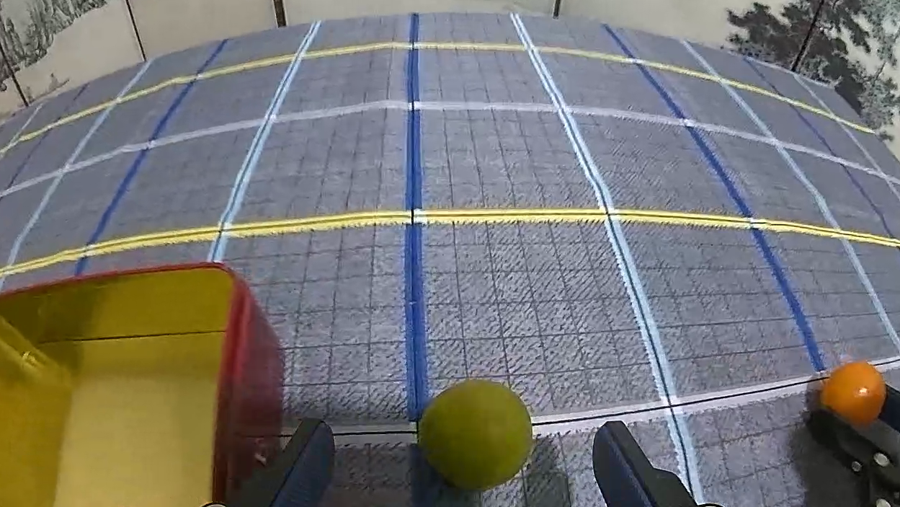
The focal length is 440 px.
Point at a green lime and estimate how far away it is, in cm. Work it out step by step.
Position in the image: (473, 427)
Opposite edges: (438, 394), (516, 472)
Span in the image = √((516 − 438)² + (472 − 394)²) = 110 px
Physical span ≈ 3.5 cm
Depth = focal length × physical span / span in the image = 440 × 3.5 / 110 = 14.0 cm
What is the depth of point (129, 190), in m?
0.230
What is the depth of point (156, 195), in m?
0.226
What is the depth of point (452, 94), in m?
0.287
